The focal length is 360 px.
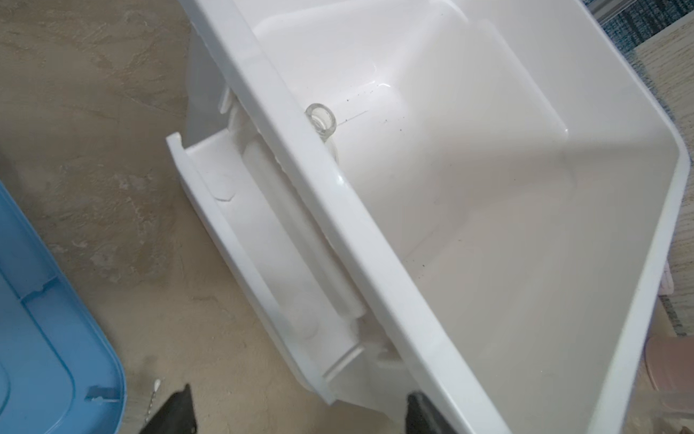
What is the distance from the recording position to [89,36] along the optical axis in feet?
0.841

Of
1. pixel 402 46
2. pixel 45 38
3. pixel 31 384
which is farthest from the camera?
pixel 402 46

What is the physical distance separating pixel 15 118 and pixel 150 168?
0.088m

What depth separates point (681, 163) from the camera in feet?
0.898

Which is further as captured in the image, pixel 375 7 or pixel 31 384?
pixel 375 7

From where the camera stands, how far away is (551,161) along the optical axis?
326 mm

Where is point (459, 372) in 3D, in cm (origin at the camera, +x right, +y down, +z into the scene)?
(3.2, 4.3, 11.2)

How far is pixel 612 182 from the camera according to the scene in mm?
292

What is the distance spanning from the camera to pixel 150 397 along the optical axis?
8.07 inches

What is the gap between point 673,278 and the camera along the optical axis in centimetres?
64.6

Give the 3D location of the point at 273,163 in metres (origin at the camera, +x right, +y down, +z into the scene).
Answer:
(-0.026, -0.017, 0.122)

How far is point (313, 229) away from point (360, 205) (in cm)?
1.9

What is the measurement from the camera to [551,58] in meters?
0.304

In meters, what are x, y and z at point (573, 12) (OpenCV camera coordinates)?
(0.165, -0.142, 0.288)

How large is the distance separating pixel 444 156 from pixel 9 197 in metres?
0.365

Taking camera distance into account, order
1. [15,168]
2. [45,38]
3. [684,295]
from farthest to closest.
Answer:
1. [684,295]
2. [45,38]
3. [15,168]

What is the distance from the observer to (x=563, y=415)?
0.150 meters

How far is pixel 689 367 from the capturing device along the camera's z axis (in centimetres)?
48.6

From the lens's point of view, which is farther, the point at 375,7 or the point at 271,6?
the point at 375,7

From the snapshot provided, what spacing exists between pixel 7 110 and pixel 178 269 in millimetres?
149

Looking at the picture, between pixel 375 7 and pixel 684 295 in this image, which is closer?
pixel 375 7

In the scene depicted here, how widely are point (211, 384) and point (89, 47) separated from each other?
0.253 m

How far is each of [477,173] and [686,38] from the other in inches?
19.58
